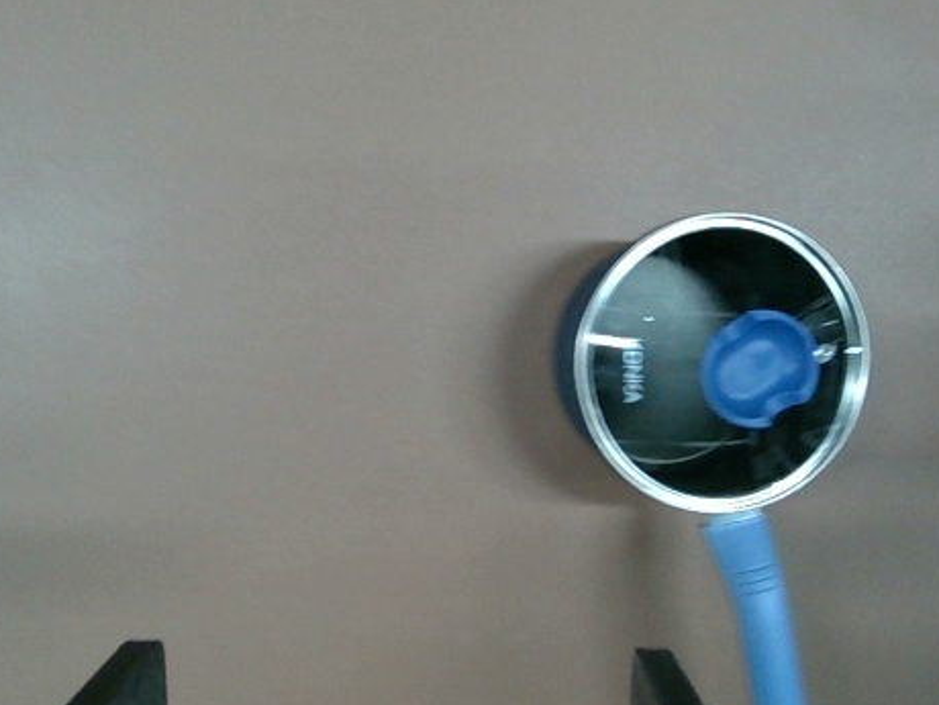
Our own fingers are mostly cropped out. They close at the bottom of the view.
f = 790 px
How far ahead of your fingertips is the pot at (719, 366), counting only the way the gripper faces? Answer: 24.3 cm in the pointing direction.
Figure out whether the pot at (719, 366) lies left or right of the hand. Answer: right
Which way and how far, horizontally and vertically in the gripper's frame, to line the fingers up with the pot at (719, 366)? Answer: The gripper should go 14.7 cm right and 5.4 cm up.
